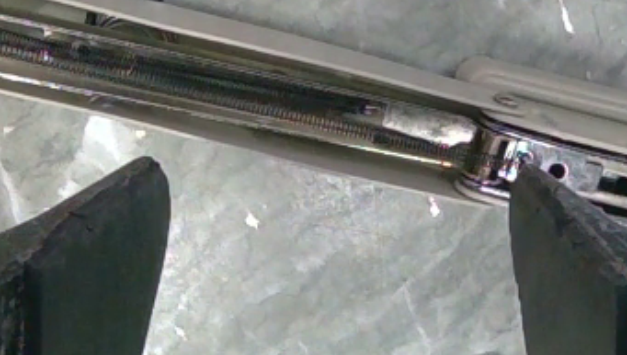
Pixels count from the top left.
- what depth is the surface at (490, 269) at
Roughly is fine.
- 9 inches
- In this image, which is closer: the surface at (267, 223) or the surface at (118, 326)?
- The surface at (118, 326)
- What depth would a depth sensor at the camera report for the surface at (43, 2)? Roughly is fine.
- 7 inches
- Please estimate how far the surface at (43, 2) lies from the surface at (490, 269). Roughly is fine.
- 5 inches
